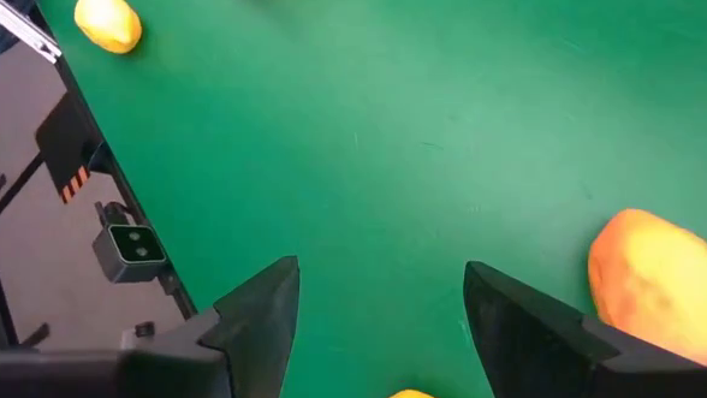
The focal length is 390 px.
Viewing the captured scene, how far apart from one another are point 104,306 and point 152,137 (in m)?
1.566

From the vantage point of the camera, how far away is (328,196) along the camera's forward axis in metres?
0.304

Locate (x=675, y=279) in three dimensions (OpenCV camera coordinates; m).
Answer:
(0.143, 0.036, 0.172)

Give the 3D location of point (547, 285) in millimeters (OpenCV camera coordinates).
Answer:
(119, 53, 238)

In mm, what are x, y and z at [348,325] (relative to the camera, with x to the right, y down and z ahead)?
(-4, 92, 282)

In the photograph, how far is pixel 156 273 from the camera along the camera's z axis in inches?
13.74

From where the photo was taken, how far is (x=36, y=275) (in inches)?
72.02

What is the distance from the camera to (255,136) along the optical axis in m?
0.340

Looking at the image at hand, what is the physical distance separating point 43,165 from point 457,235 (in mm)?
2348

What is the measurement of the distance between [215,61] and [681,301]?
383 millimetres

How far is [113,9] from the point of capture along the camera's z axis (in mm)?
385

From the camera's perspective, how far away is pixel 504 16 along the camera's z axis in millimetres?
274

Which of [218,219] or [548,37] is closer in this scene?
[548,37]

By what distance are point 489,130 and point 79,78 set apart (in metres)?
0.461

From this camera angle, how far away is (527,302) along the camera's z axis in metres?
0.079

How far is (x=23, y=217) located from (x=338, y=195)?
2343 millimetres

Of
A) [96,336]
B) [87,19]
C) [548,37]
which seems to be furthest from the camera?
[96,336]

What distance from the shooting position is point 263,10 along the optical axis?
35.8 centimetres

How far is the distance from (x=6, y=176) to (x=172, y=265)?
95.07 inches

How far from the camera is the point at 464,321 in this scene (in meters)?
0.252

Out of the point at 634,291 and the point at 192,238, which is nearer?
the point at 634,291

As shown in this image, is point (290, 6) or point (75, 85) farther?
point (75, 85)

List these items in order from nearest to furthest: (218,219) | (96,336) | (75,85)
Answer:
(218,219) < (75,85) < (96,336)
